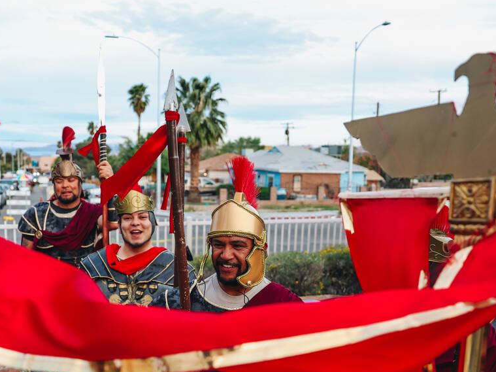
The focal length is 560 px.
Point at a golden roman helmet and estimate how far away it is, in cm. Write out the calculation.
Pixel: (242, 222)
Endpoints: (238, 156), (244, 286)
Apparent span = √((244 - 238)² + (286 - 156)²) = 130 px
Actual span ≈ 48.6 cm
Depth = focal length · actual span / apparent span = 560 · 48.6 / 130 = 209.4 cm
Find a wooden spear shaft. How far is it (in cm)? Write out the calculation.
Pixel: (103, 206)
Endpoints: (102, 132), (105, 246)
Apparent span = √((105 - 102)² + (246 - 132)²) = 114 px
Actual span ≈ 62.4 cm
Depth = focal length · actual span / apparent span = 560 · 62.4 / 114 = 306.5 cm
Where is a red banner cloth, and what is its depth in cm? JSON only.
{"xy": [395, 275], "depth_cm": 136.0}
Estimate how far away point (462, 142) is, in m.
1.13
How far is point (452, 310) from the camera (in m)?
1.05
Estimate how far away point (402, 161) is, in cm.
121.7
